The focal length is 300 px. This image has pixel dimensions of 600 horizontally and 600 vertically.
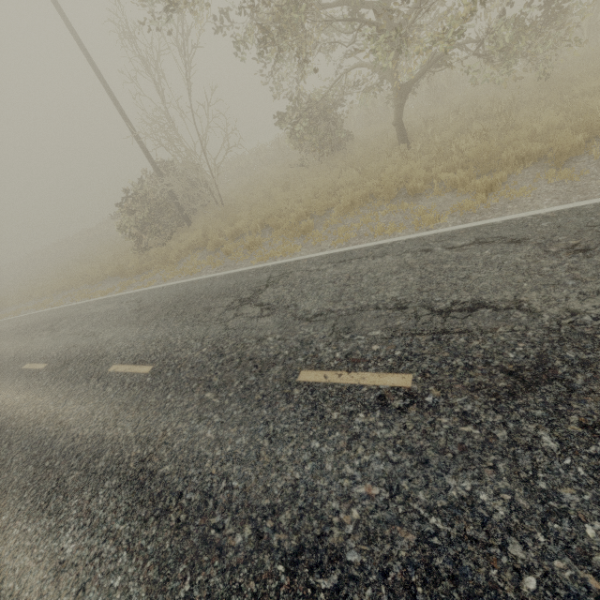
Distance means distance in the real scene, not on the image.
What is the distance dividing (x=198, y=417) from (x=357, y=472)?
2.51 metres

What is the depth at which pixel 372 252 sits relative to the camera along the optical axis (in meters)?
6.18

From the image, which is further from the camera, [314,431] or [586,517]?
[314,431]

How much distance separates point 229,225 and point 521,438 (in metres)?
12.7

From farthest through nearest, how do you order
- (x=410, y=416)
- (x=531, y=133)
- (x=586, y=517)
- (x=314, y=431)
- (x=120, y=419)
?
(x=531, y=133) > (x=120, y=419) > (x=314, y=431) > (x=410, y=416) > (x=586, y=517)

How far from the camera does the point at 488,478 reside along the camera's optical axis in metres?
2.44

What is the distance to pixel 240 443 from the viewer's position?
371 centimetres

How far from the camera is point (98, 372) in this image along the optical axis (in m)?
6.81

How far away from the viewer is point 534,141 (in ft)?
25.7

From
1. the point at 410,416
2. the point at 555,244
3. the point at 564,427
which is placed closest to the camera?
the point at 564,427

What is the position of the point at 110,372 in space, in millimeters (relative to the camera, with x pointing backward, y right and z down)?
(-6582, -4165, 1594)

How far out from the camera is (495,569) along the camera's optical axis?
2.04 metres

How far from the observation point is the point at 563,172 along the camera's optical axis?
5.71 metres

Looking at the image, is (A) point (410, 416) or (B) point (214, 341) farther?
(B) point (214, 341)

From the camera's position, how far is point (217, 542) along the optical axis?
2.94 m

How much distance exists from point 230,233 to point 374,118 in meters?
12.0

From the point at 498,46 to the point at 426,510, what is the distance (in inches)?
462

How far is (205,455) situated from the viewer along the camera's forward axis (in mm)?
3791

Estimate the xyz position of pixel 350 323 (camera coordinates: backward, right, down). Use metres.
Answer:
(-4.61, 0.77, 0.37)

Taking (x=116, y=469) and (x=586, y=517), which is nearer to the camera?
(x=586, y=517)

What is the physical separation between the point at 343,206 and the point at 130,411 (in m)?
7.39
